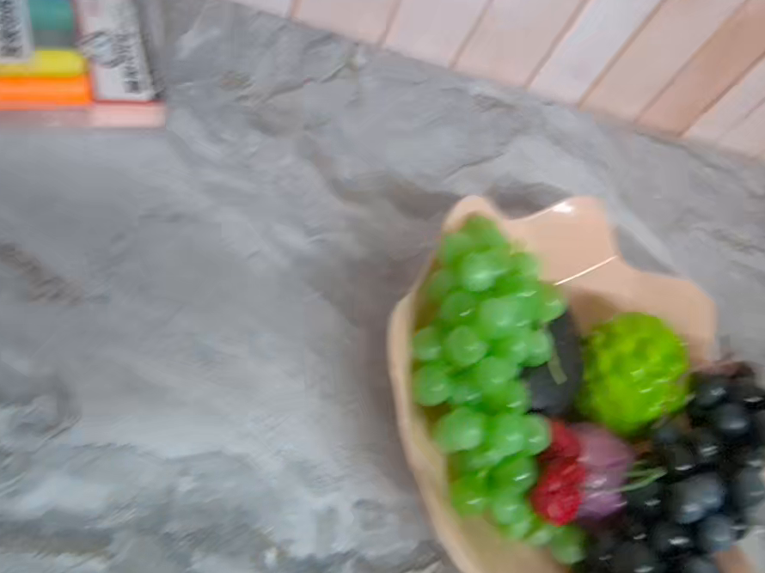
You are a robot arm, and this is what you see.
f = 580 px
**Question:** Is the bright green bumpy ball @ (635, 387) too wide to grasp if the fingers open to 2.4 centimetres?
**Answer:** yes

**Question:** To put the bright green bumpy ball @ (635, 387) at the fruit bowl @ (566, 234), which way in the frame must it move? Answer with up or down.
**Answer:** up

**Question:** Which side of the image should the fruit bowl @ (566, 234) move toward to become horizontally centred?
**Answer:** left

**Question:** Tell me which way the bright green bumpy ball @ (635, 387) should move sideways to be centred in the frame.
**Answer:** left

